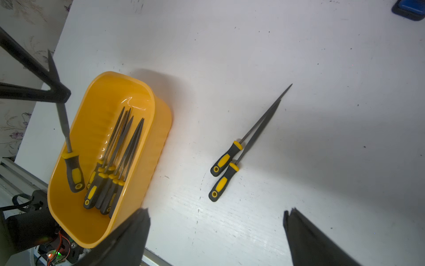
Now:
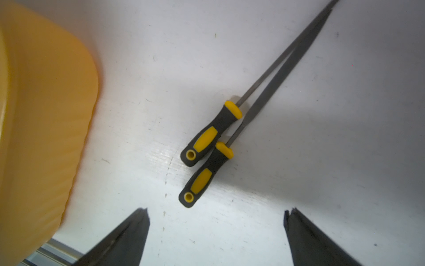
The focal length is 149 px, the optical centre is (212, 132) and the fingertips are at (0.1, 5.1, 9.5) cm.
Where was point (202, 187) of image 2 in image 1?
[222, 187]
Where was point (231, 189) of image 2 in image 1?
[238, 192]
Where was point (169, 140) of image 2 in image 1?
[203, 163]
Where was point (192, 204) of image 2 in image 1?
[216, 199]
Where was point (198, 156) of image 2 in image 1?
[220, 170]
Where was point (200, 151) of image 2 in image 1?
[221, 167]
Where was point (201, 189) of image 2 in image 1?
[221, 189]
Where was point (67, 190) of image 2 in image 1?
[145, 192]
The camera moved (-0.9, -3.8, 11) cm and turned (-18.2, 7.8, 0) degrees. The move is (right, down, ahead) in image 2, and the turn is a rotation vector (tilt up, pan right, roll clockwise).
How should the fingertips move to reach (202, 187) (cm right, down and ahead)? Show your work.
In image 1: (222, 187)
Lens distortion: small
With the camera's turn undone = (222, 187) rotated by (18.2, -7.8, 0) degrees = (202, 137)
Parallax in y = 137 - 187 = -50 px
Pixels from centre = 137 - 132 = 5 px
Depth = (focal length * move down - pixels from centre * move ahead) / parallax = (149 * (-3.8) - 5 * 11) / (-50) = (-566.2 - 55) / (-50) = -621.2 / (-50) = 12.4 cm
Right of the camera ~ -0.9 cm
Down from the camera ~ 4.3 cm
Offset = (right, down, depth) - fingertips = (-0.9, 4.3, 12.4) - (0.1, 5.1, 9.5) = (-1.0, -0.8, 2.9) cm
If I closed now, would that point be between the fingertips? no
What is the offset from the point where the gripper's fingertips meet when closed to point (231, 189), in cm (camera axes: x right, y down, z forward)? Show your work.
In image 1: (238, 192)
Lens distortion: small
With the camera's turn undone = (238, 192) rotated by (18.2, -7.8, 0) degrees = (216, 141)
Parallax in y = 141 - 189 = -48 px
Pixels from centre = 141 - 132 = 9 px
Depth = (focal length * move down - pixels from centre * move ahead) / parallax = (149 * (-3.8) - 9 * 11) / (-48) = (-566.2 - 99) / (-48) = -665.2 / (-48) = 13.9 cm
Right of the camera ~ 1.7 cm
Down from the camera ~ 5.0 cm
Offset = (right, down, depth) - fingertips = (1.7, 5.0, 13.9) - (0.1, 5.1, 9.5) = (1.6, -0.1, 4.4) cm
If I closed now, would that point be between the fingertips? no
